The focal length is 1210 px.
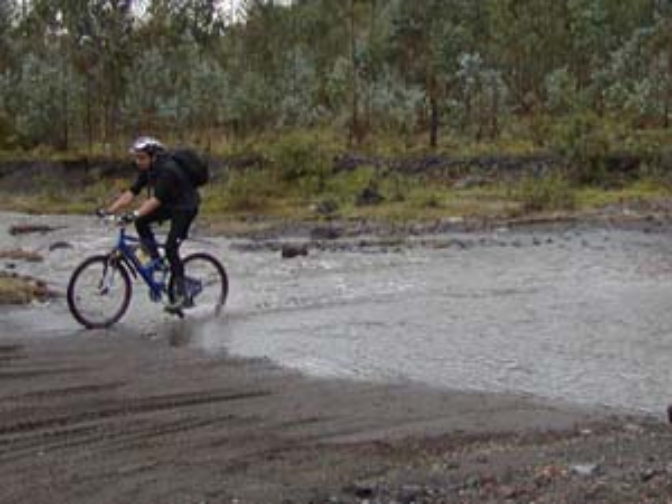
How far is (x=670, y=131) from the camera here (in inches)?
1354

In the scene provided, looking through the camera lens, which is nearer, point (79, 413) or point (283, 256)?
point (79, 413)

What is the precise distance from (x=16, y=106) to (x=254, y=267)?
30.6 meters

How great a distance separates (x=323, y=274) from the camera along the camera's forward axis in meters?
20.3

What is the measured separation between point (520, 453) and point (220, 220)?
22960mm

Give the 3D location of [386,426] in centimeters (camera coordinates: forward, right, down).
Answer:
(973, 40, 139)

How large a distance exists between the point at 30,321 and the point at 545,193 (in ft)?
51.5

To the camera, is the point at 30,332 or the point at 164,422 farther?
the point at 30,332

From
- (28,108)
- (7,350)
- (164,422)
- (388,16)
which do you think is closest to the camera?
(164,422)

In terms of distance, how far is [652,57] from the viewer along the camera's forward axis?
36.6 meters

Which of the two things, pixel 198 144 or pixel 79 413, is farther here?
pixel 198 144

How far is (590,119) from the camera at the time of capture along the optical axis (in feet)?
111

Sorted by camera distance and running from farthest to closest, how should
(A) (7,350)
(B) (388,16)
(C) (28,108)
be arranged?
(C) (28,108) > (B) (388,16) > (A) (7,350)

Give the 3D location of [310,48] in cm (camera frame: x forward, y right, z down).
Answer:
(5046, -108, -852)

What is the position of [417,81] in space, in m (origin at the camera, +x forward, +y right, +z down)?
(44.27, 3.00, -6.26)

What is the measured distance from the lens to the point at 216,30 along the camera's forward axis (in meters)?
50.1

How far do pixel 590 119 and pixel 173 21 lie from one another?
67.2 feet

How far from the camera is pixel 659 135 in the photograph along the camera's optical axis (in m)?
33.6

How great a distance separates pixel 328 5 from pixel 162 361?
1386 inches

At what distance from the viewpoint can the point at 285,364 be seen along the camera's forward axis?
41.6ft

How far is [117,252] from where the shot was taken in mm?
15913

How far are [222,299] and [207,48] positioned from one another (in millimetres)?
35444

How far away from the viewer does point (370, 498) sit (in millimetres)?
7687
